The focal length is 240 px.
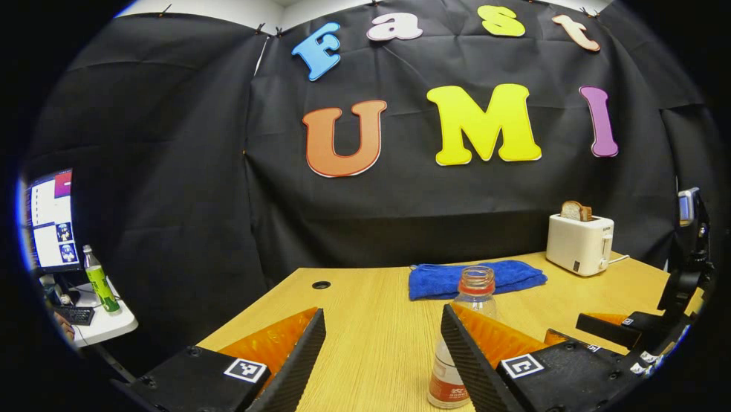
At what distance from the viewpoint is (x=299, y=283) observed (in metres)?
0.602

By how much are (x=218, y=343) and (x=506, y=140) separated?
0.872 meters

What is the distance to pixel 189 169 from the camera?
0.580 metres

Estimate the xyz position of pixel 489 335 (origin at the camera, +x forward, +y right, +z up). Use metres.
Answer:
(0.092, 0.061, -0.074)

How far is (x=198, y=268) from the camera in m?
0.576

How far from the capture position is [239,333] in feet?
1.123

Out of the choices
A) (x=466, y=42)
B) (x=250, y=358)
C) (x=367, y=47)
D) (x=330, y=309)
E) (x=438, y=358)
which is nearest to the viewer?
(x=250, y=358)

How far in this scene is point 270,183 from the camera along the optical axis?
769 millimetres

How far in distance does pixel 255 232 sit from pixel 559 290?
91.1 centimetres

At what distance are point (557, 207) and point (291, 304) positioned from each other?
78.6 centimetres

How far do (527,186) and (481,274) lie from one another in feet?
1.842

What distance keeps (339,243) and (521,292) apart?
1.755 ft

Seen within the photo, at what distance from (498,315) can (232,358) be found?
44.6 cm

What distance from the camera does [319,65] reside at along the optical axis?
76.2cm

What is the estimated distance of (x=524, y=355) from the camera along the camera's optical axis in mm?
60

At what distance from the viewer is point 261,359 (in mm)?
80

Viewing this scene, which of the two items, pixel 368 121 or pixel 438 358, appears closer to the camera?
pixel 438 358

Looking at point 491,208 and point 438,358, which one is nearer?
point 438,358

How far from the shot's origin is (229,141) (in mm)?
714

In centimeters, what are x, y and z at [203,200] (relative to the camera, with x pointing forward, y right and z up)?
(61.7, -50.7, 2.4)

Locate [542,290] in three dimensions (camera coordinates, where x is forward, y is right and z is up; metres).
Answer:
(0.382, 0.384, -0.208)

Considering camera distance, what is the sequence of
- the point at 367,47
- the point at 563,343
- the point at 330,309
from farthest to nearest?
the point at 367,47 → the point at 330,309 → the point at 563,343

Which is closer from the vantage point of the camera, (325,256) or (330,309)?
(330,309)
